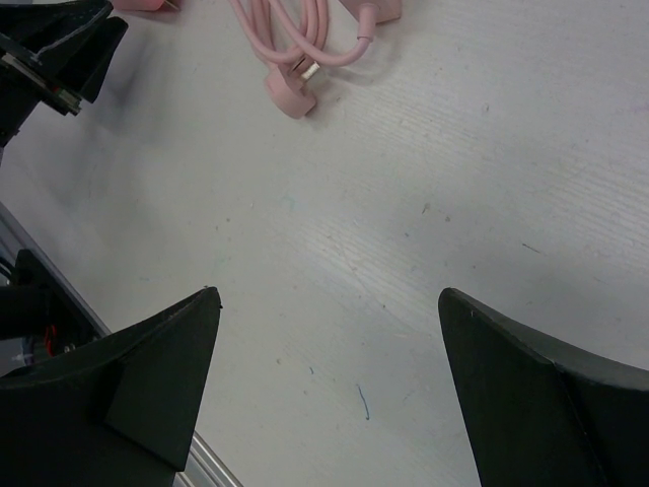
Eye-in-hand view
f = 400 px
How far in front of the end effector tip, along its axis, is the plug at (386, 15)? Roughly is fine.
19 cm
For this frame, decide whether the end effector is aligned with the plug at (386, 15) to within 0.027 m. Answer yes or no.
no
